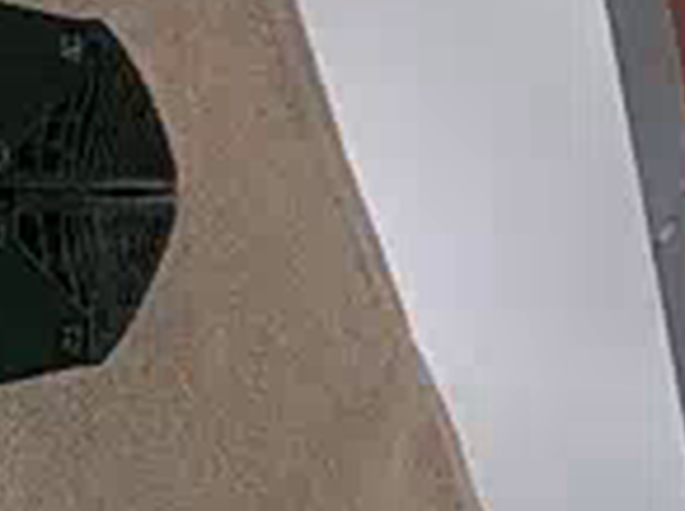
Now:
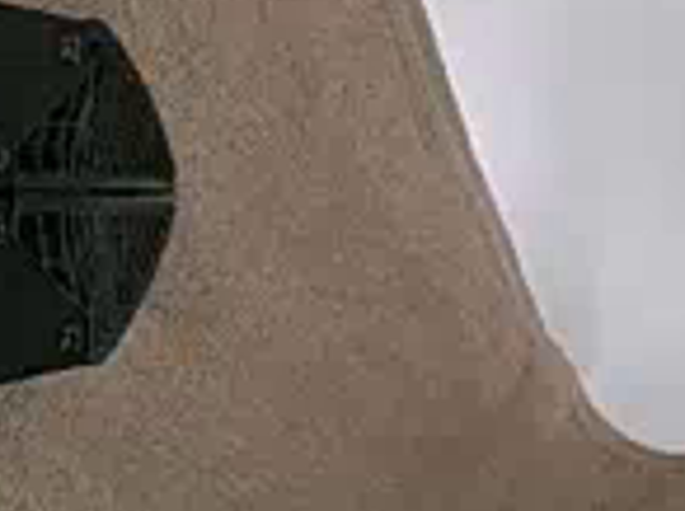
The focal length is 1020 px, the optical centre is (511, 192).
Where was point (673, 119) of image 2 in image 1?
[503, 246]
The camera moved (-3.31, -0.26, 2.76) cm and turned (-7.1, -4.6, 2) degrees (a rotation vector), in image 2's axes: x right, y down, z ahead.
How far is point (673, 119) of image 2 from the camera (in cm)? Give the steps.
In image 1: (503, 246)
Lens distortion: small
Corrected for the turn = (503, 246) rotated by (7.1, 4.6, -2) degrees = (585, 118)
Shift in x = 585 - 673 = -88 px
Pixels from centre = 585 - 511 = 74 px
Depth = (focal length * move right - pixels from centre * move ahead) / shift = (1020 * (-3.31) - 74 * 2.76) / (-88) = (-3376.2 - 204.24) / (-88) = -3580.44 / (-88) = 40.7 cm
